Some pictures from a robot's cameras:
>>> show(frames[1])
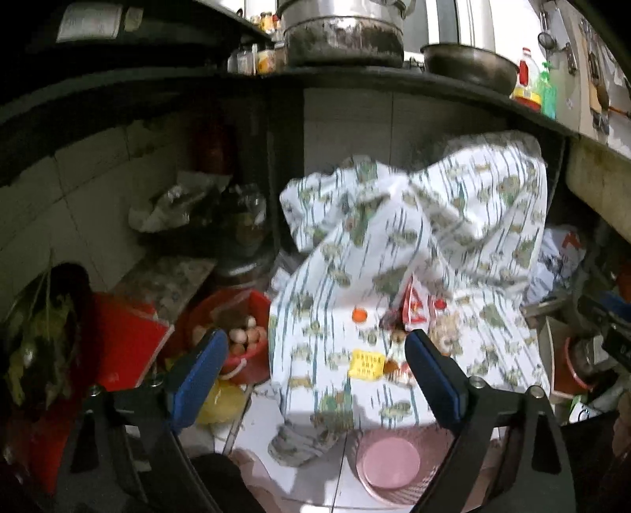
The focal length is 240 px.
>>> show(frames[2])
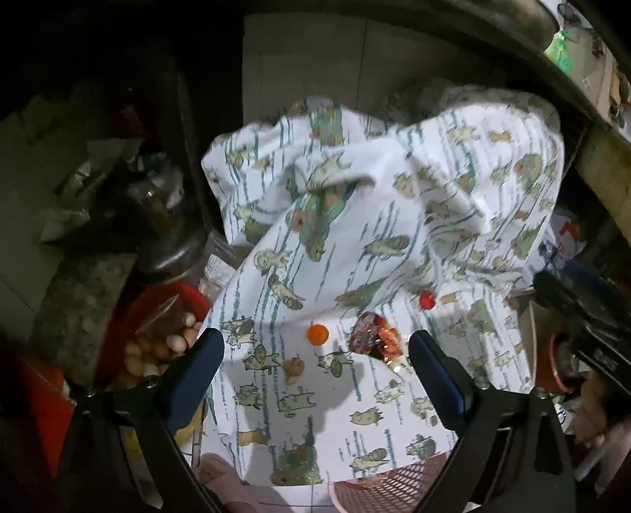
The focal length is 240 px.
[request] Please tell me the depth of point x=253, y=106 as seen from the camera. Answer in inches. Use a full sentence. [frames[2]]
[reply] As far as I can tell, point x=253, y=106 is 21.1 inches from the camera.
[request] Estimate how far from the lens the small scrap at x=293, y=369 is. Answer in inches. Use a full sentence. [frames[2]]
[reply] The depth at the small scrap at x=293, y=369 is 12.5 inches.
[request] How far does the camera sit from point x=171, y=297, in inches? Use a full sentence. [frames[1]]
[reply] From the lens, point x=171, y=297 is about 20.1 inches away.
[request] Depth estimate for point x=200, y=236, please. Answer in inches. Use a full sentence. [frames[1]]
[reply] Point x=200, y=236 sits 22.9 inches from the camera.
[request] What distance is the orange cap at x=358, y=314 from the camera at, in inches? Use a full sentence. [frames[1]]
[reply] From the lens, the orange cap at x=358, y=314 is about 18.3 inches away.
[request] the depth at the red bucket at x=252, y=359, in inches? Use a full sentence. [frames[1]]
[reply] The estimated depth of the red bucket at x=252, y=359 from the camera is 20.3 inches.
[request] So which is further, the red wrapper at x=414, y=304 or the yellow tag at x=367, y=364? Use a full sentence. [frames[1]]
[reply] Given the red wrapper at x=414, y=304 and the yellow tag at x=367, y=364, the farther one from the lens is the red wrapper.
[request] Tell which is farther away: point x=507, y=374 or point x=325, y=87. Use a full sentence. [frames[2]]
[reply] Checking point x=507, y=374 against point x=325, y=87, the farther from the camera turns out to be point x=325, y=87.
